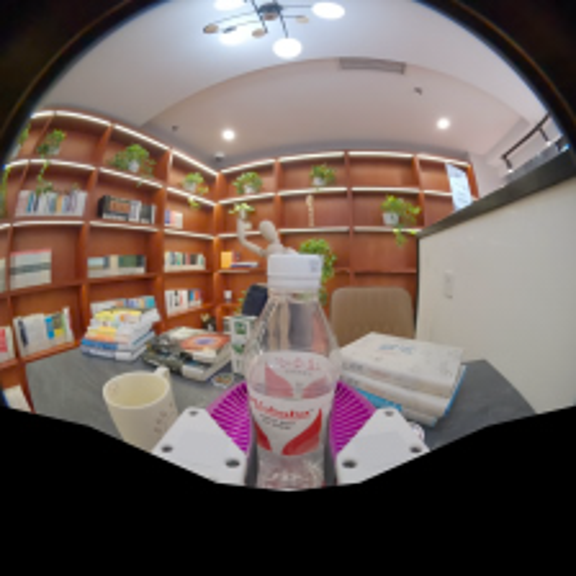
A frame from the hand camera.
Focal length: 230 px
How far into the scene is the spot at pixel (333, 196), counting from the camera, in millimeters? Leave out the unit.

2252

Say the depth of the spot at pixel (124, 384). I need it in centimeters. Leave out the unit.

20.4

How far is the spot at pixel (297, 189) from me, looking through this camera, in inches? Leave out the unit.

87.3

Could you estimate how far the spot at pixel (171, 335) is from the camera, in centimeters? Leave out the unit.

58.9

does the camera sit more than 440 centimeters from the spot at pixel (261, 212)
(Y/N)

N

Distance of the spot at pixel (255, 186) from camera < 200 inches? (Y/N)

Y

